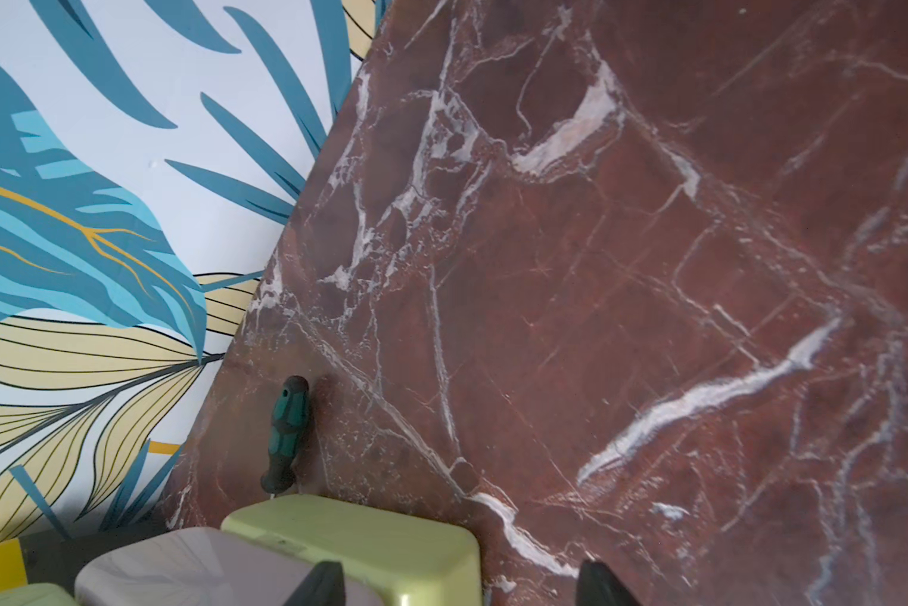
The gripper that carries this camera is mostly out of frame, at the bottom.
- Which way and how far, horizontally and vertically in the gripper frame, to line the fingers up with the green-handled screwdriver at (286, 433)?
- Go 14.6 centimeters left and 12.0 centimeters down.
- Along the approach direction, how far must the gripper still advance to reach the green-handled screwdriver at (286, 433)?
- Approximately 21.0 centimeters.
